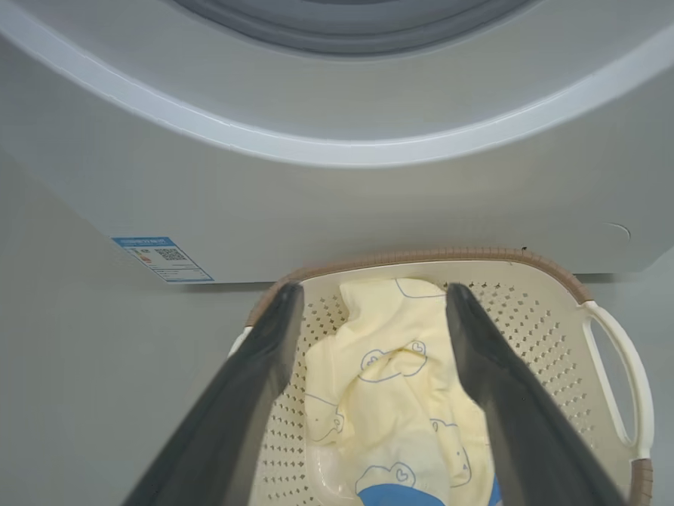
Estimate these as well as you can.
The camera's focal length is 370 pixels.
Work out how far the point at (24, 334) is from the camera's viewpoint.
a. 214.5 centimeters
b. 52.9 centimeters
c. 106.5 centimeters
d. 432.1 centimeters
b. 52.9 centimeters
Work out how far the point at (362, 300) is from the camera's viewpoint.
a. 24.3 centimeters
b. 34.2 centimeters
b. 34.2 centimeters
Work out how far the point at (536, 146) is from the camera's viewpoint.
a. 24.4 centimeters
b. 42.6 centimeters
a. 24.4 centimeters
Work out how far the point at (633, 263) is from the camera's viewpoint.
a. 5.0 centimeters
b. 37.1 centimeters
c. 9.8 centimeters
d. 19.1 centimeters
b. 37.1 centimeters
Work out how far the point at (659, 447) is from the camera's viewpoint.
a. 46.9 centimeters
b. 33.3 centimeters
b. 33.3 centimeters
